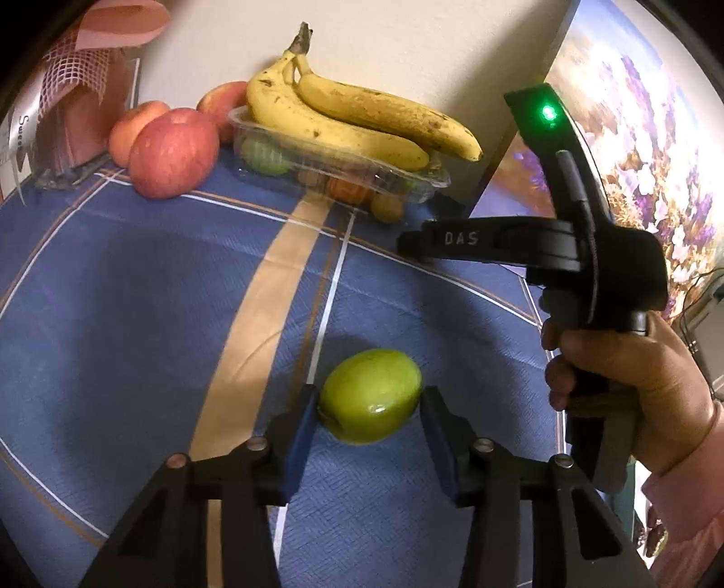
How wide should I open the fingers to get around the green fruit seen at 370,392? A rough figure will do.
Roughly 0.05 meters.
